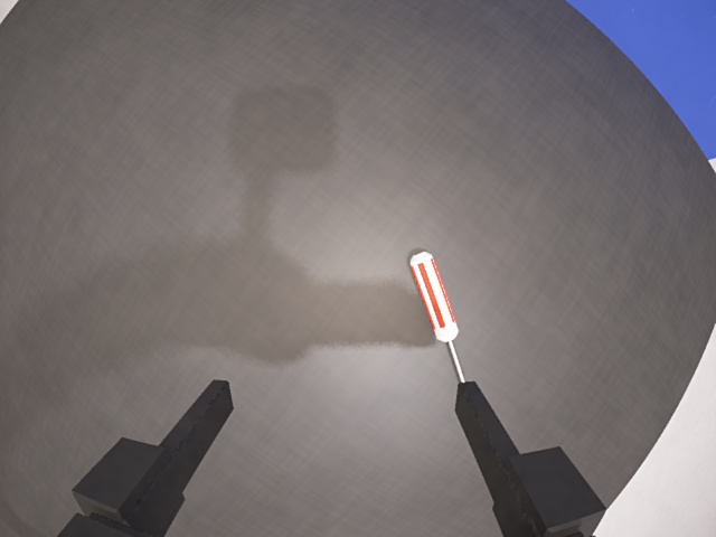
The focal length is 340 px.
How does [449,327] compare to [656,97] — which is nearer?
[449,327]

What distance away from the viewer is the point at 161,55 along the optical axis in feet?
0.683

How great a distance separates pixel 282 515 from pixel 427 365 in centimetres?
16.1

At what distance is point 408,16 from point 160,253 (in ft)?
0.840

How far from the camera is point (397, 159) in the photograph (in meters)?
0.212

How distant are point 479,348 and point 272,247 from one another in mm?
150

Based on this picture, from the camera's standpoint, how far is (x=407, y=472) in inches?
8.29

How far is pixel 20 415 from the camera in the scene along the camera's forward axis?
20.0 centimetres

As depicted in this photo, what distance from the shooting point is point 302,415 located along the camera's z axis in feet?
0.686

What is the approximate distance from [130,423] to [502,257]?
0.302 metres

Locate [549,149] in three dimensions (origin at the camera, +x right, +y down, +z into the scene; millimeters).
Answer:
(143, -89, 216)

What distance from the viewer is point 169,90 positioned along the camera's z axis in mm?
208

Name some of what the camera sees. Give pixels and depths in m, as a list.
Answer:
- screwdriver [436,302]: 0.197 m

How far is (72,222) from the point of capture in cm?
20.5

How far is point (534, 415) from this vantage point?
0.214 metres

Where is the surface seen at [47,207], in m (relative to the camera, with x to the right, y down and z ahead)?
(-0.267, -0.052, 0.204)
